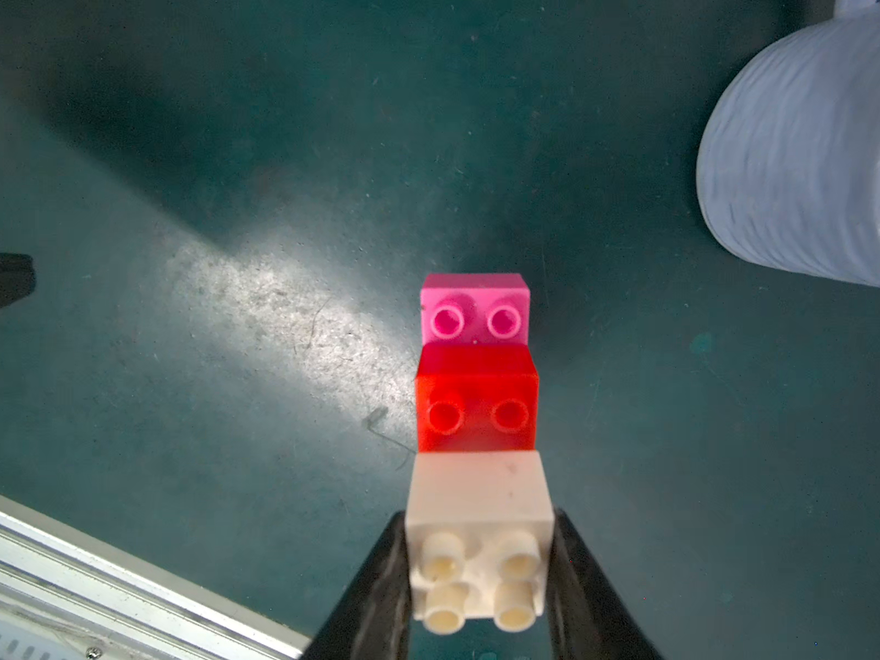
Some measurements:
<question>Approaching the pink brick near (x=474, y=306): gripper down or up in the image?</question>
<answer>Up</answer>
<question>Could you check whether the gripper is right or left of the light blue mug near (x=844, y=161) in this image?</question>
<answer>Left</answer>
<question>Up or down in the image: which way must the pink brick near (x=474, y=306) move to reach the light blue mug near (x=844, y=161)?</question>
<answer>Up</answer>
<question>Moving 150 mm along the pointing direction, do the gripper's fingertips overshoot the light blue mug near (x=844, y=161)?</question>
<answer>Yes</answer>
<question>What horizontal direction, left or right, takes the pink brick near (x=474, y=306) to the light blue mug near (x=844, y=161) in this picture?</question>
<answer>Right</answer>
